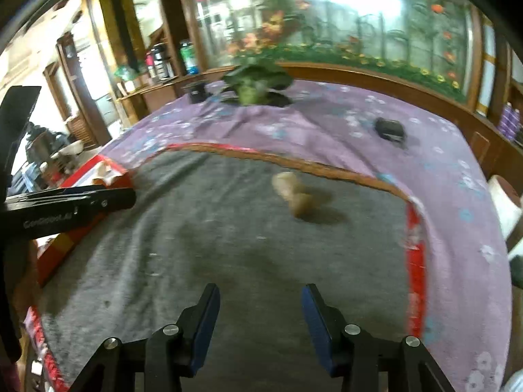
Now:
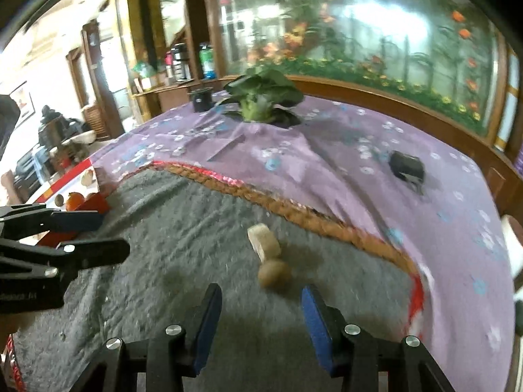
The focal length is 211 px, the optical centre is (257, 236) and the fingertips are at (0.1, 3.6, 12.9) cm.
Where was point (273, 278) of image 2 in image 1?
[304, 205]
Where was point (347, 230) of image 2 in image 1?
[349, 173]
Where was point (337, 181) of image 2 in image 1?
[334, 142]
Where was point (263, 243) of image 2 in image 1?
[289, 183]
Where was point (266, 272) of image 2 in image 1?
[298, 202]
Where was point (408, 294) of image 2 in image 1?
[405, 212]
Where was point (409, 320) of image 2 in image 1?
[409, 231]
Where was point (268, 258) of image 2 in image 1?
[296, 193]
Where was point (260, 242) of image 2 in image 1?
[287, 183]
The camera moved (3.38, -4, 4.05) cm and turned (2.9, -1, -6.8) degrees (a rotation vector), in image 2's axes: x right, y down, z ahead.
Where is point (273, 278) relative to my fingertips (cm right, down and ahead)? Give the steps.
Match in image 1: (304, 205)
Lens distortion: small
With the camera's turn undone = (304, 205) rotated by (-2.9, 1, 6.8) degrees = (310, 222)
Parallax in y = 222 - 278 = -56 px
Pixels from centre = 222 - 236 = -14 px
Depth = (focal length * move down - pixels from centre * move ahead) / parallax = (211 * (-4) - (-14) * 4.05) / (-56) = (-844 - (-56.7)) / (-56) = -787.3 / (-56) = 14.1 cm
Right of the camera = (x - centre x) * depth / focal length = (273 - 257) * 14.1 / 211 = 1.1 cm
Down from the camera = (y - centre y) * depth / focal length = (278 - 236) * 14.1 / 211 = 2.8 cm
From the fingertips = (right, down, depth) - fingertips = (1.1, 2.8, 14.1) - (0.1, 3.6, 12.9) = (1.0, -0.8, 1.2) cm
Is that point where the fingertips would close? maybe
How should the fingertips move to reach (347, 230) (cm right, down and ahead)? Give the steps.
Match in image 1: (349, 173)
Lens distortion: too large to triangulate
Estimated depth: about 16.7 cm
Right of the camera: about 7.6 cm
Down from the camera: about -0.5 cm
From the fingertips = (right, down, depth) - fingertips = (7.6, -0.5, 16.7) - (0.1, 3.6, 12.9) = (7.5, -4.1, 3.8) cm
Is that point where the fingertips would close? no
